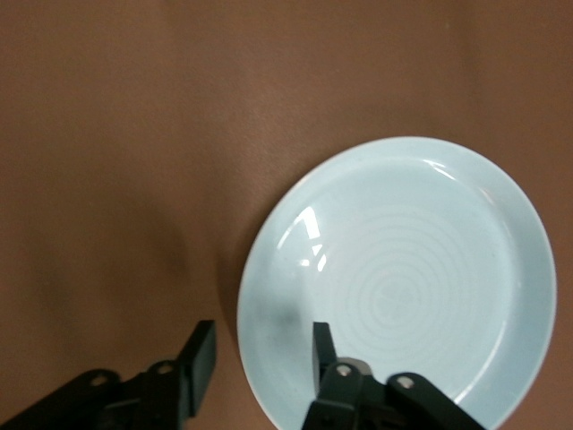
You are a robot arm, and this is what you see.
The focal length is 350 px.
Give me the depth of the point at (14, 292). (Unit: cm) roughly 16.8 cm
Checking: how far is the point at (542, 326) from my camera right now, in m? roughly 0.205 m
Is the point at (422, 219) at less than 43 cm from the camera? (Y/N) Y
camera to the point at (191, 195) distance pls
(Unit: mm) roughly 180 mm
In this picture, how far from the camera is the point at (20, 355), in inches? roughly 6.7 in
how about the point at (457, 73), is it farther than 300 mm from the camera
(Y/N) N
